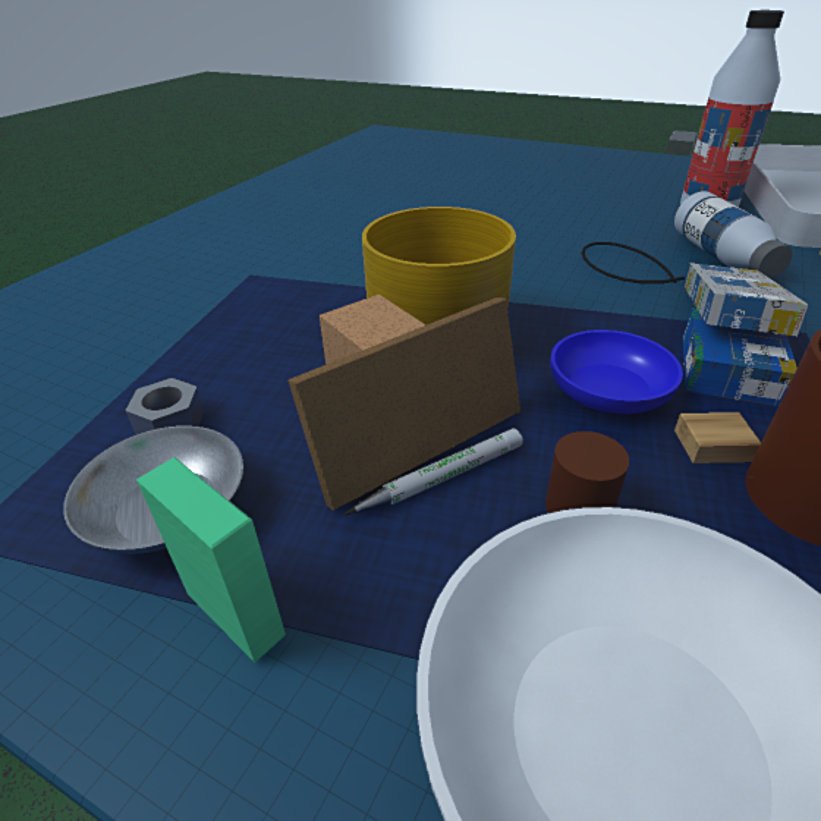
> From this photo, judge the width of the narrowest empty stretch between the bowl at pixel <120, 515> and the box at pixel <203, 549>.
approx. 1.0 cm
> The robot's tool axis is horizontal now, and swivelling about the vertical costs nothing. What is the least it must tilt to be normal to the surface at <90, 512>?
approx. 46 deg
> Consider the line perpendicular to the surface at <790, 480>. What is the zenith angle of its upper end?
approx. 90 deg
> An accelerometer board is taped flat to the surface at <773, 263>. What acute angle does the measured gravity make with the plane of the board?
approx. 0 deg
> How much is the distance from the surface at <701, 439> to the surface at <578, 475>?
approx. 10.3 cm
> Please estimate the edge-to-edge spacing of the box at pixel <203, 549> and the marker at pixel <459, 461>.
approx. 6.3 cm
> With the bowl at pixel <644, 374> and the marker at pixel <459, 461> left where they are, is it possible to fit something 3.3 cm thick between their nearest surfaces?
yes
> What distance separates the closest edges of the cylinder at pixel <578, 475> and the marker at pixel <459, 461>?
approx. 3.5 cm
